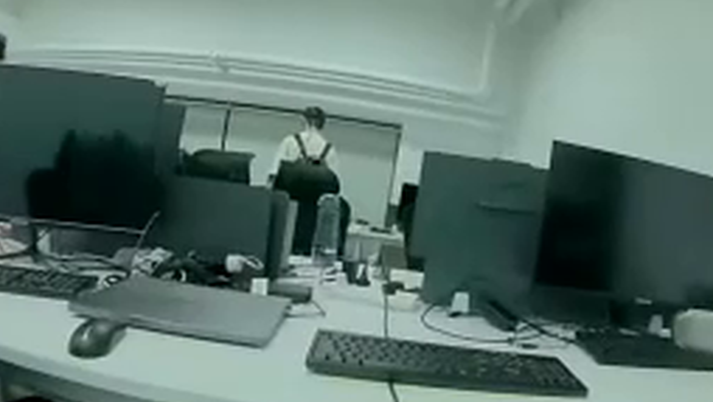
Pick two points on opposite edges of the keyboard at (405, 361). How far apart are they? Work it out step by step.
Real span ≈ 44.0 cm
Endpoints: (310, 350), (581, 382)
Apparent span = √((581 − 310)² + (382 − 350)²) = 273 px
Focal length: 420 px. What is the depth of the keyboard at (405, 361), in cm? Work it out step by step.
Depth = focal length × real span ÷ apparent span = 420 × 44.0 ÷ 273 = 67.7 cm
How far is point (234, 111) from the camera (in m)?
3.859
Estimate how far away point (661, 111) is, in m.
1.882
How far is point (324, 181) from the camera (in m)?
2.045
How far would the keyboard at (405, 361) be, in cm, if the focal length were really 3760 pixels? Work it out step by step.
Depth = focal length × real span ÷ apparent span = 3760 × 44.0 ÷ 273 = 606.0 cm
